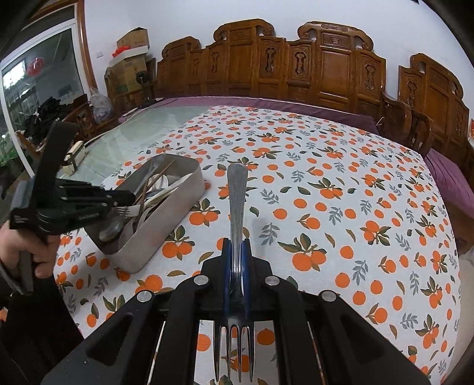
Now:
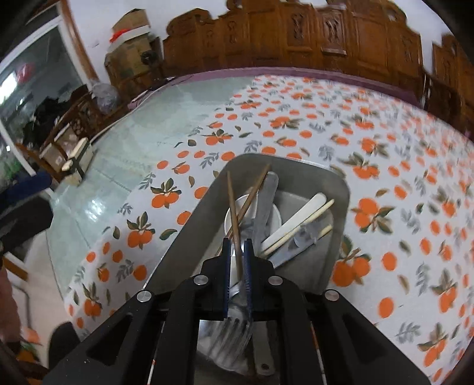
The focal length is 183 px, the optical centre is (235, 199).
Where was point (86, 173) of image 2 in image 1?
[78, 167]
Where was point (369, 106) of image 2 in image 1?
[288, 126]
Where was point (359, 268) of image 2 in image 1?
[209, 216]
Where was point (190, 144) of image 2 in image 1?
[147, 152]
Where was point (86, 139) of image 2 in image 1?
[81, 142]
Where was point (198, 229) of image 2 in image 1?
[130, 187]
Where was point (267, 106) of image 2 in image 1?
[205, 129]
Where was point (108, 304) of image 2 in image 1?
[76, 235]
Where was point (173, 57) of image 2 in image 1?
[164, 79]
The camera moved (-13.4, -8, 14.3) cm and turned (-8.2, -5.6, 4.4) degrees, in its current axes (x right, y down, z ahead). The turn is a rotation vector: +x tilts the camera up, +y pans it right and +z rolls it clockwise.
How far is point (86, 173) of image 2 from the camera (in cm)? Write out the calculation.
In image 1: (78, 167)
Lens distortion: too large to triangulate
Estimated depth ≈ 41.4 cm
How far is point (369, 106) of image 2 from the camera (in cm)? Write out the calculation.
In image 1: (288, 126)
Lens distortion: too large to triangulate
Estimated depth ≈ 30.4 cm
